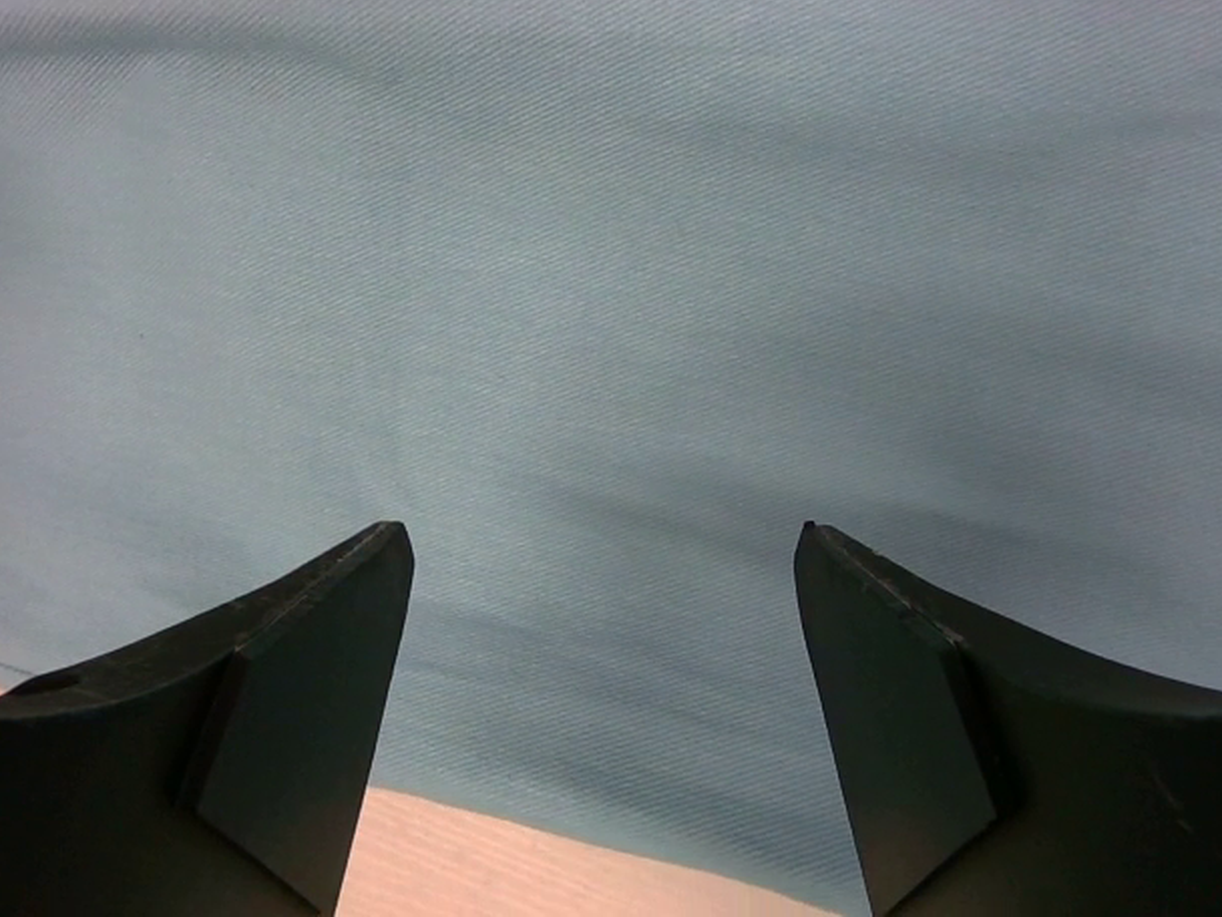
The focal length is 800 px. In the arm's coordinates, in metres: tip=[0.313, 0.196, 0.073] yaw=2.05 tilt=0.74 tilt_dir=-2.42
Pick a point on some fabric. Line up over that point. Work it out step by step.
Fabric: at (593, 268)
Spot straight below the gripper: (656, 472)
Offset right in the image ≈ -0.016 m
Offset up in the image ≈ 0.054 m
Image right, in the arm's axes = (cos(yaw), sin(yaw)) = (cos(2.05), sin(2.05)) = (-0.461, 0.887)
Image up, in the arm's axes = (-sin(yaw), cos(yaw)) = (-0.887, -0.461)
Move = offset right * image right + offset up * image up = -0.016 * (-0.461, 0.887) + 0.054 * (-0.887, -0.461) = (-0.041, -0.039) m
Target = tip + move = (0.313, 0.196) + (-0.041, -0.039) = (0.272, 0.157) m
Distance to move = sqrt((-0.041)^2 + (-0.039)^2) = 0.057 m
Lined up to begin with (within 0.02 m)? 0.057 >= 0.02, so no
